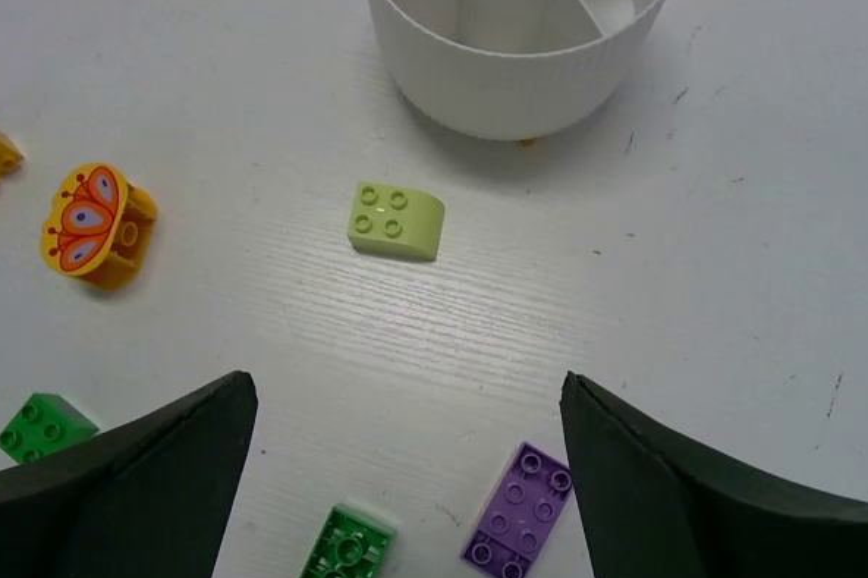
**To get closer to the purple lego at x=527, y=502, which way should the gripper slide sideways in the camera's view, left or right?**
Right

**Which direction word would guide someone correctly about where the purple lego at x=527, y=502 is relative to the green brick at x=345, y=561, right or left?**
Right

